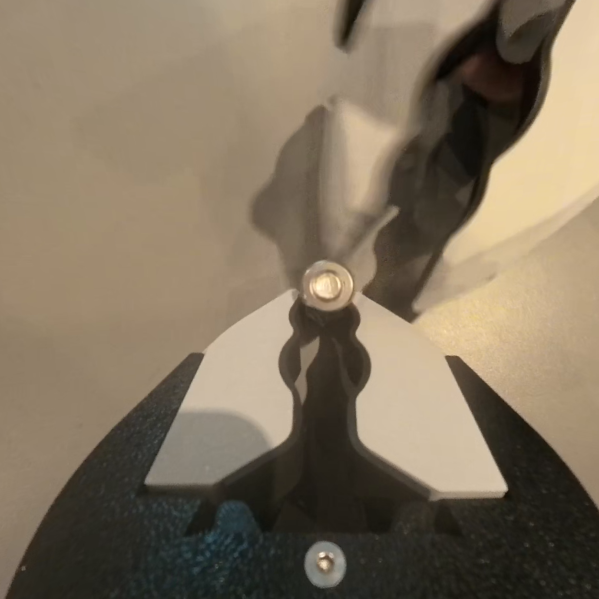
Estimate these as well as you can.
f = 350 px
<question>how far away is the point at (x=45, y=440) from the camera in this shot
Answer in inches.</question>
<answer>roughly 5.6 in</answer>
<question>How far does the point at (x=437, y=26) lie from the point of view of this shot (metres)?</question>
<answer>roughly 0.087 m</answer>
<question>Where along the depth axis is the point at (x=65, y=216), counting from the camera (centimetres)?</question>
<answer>roughly 16.7 cm</answer>
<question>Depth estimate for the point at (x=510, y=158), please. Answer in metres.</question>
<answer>roughly 0.085 m</answer>
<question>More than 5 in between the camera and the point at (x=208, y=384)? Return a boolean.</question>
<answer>false</answer>
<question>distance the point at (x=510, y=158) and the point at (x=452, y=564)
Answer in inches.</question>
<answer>roughly 3.4 in</answer>
